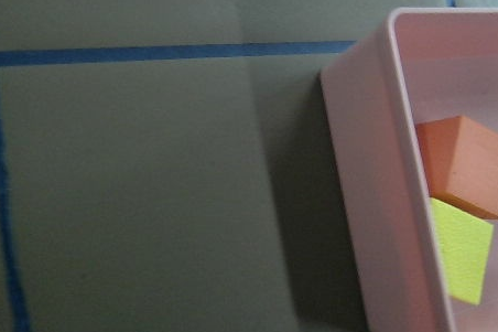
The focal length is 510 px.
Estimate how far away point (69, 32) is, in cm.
34.6
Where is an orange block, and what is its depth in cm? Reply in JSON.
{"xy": [469, 159], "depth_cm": 38.4}
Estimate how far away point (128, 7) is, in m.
0.364
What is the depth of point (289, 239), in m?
0.385
